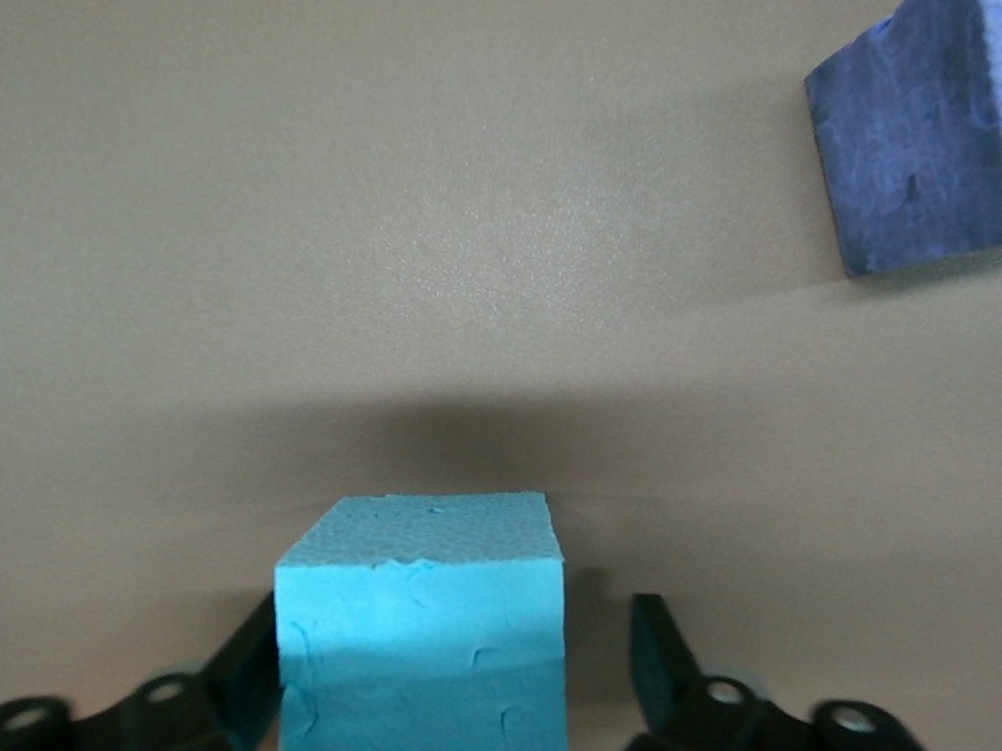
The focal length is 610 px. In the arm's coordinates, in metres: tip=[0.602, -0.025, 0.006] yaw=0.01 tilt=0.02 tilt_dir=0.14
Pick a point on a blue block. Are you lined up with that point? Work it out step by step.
Blue block: pixel (420, 617)
Going straight down, the gripper lands at: (467, 611)
Gap right in the picture ≈ -0.007 m
Gap up in the picture ≈ 0.020 m
Picture right, in the arm's axes = (cos(yaw), sin(yaw)) = (cos(0.01), sin(0.01)) = (1.000, 0.010)
Picture up, in the arm's axes = (-sin(yaw), cos(yaw)) = (-0.010, 1.000)
Move = gap right · picture right + gap up · picture up = -0.007 · (1.000, 0.010) + 0.020 · (-0.010, 1.000) = (-0.007, 0.020) m
New position = tip + move = (0.602, -0.025) + (-0.007, 0.020) = (0.595, -0.005) m
Length of the move = √((-0.007)² + 0.020²) = 0.021 m
Lined up (within 0.02 m)? 0.021 ≥ 0.02, so no
